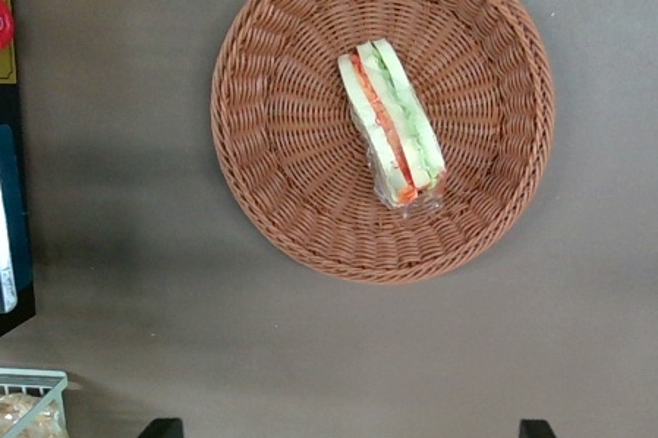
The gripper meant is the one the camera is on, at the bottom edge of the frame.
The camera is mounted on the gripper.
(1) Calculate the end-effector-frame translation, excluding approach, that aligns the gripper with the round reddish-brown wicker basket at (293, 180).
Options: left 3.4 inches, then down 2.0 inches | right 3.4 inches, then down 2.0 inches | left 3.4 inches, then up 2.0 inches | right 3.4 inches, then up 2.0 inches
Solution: left 3.4 inches, then up 2.0 inches
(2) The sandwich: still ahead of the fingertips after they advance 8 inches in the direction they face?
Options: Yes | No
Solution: Yes
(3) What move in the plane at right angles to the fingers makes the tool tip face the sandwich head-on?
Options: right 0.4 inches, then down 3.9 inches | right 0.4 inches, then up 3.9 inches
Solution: right 0.4 inches, then up 3.9 inches
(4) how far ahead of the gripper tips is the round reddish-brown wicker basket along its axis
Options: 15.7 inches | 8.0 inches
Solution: 15.7 inches
